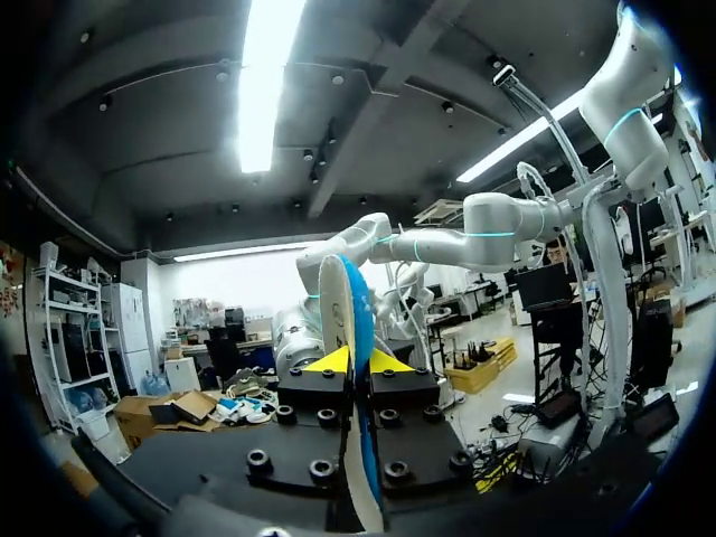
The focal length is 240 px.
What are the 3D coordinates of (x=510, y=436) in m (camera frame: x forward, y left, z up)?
(0.930, -0.928, -1.079)

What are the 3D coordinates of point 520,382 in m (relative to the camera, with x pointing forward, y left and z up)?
(1.580, -1.459, -1.090)

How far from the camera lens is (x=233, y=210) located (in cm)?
421.9

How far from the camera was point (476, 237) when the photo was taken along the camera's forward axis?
474mm

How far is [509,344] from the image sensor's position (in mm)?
2182

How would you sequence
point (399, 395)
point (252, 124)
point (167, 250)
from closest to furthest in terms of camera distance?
point (399, 395), point (252, 124), point (167, 250)

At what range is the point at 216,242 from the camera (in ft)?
13.355

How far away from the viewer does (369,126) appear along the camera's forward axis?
8.128ft

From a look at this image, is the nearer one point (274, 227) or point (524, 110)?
point (524, 110)

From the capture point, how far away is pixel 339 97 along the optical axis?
2344mm

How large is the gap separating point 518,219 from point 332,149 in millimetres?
2973

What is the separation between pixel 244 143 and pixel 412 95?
2.216m

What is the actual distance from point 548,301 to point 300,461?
1532 millimetres

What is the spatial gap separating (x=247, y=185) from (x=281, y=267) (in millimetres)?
1853

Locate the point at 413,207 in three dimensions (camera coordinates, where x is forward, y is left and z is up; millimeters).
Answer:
(5787, -1344, 1389)

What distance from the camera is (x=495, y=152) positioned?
2.571 metres

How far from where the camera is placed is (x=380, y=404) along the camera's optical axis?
0.077m

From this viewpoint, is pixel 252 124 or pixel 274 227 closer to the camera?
pixel 252 124

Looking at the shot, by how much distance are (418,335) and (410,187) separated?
12.928 ft

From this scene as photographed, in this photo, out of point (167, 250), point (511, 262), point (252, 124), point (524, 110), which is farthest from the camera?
point (167, 250)

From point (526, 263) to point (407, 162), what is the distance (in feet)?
11.291

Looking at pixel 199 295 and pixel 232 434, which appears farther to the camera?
pixel 199 295

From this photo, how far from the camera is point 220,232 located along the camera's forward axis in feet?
13.520
